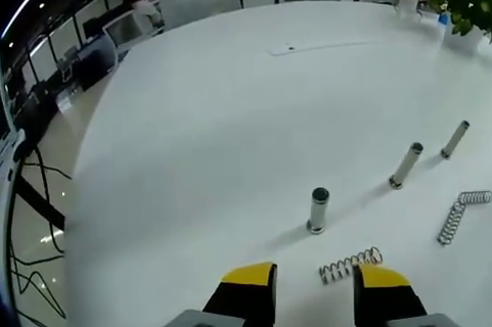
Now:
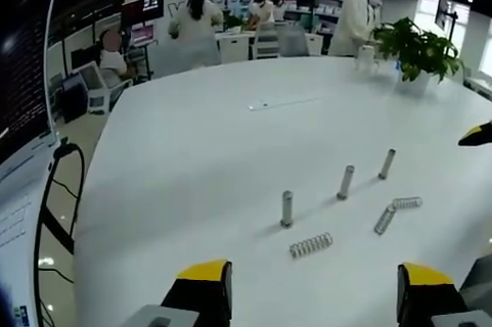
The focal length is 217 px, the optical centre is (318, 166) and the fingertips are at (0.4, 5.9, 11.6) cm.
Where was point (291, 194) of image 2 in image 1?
[325, 194]
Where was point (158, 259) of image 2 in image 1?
[159, 266]
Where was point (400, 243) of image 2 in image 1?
[467, 260]
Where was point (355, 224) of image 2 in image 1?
[411, 228]
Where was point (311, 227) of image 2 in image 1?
[351, 234]
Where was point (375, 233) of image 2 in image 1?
[438, 244]
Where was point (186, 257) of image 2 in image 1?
[193, 266]
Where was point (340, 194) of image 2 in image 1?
[393, 180]
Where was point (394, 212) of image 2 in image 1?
[462, 211]
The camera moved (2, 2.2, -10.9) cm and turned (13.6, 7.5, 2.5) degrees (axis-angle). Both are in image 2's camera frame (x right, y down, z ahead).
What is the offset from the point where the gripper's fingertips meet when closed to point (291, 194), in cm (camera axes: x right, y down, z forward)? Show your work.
Match in image 1: (325, 194)
Lens distortion: small
Without the rotation = (325, 194) rotated by (-13.6, -7.5, -2.5) degrees = (298, 250)
Shift in y = 250 - 194 = 56 px
Pixels from centre = 250 - 166 = 84 px
Depth = (focal length × move down - pixels from centre × move ahead) / shift = (217 × 2.2 - 84 × (-10.9)) / 56 = (477.4 - (-915.6)) / 56 = 1393 / 56 = 24.9 cm
Right of the camera = (x - centre x) × depth / focal length = (291 - 318) × 24.9 / 217 = -3.1 cm
Down from the camera = (y - centre y) × depth / focal length = (194 - 166) × 24.9 / 217 = 3.2 cm
Offset = (right, down, depth) - fingertips = (-3.1, 3.2, 24.9) - (0.4, 5.9, 11.6) = (-3.5, -2.7, 13.3) cm
Is that point where the fingertips would close? no
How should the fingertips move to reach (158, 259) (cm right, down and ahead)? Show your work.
Match in image 1: (159, 266)
Lens distortion: too large to triangulate
Depth by eye ≈ 19.8 cm
Right of the camera ≈ -20.2 cm
Down from the camera ≈ 11.6 cm
Offset = (right, down, depth) - fingertips = (-20.2, 11.6, 19.8) - (0.4, 5.9, 11.6) = (-20.6, 5.7, 8.2) cm
Is that point where the fingertips would close? no
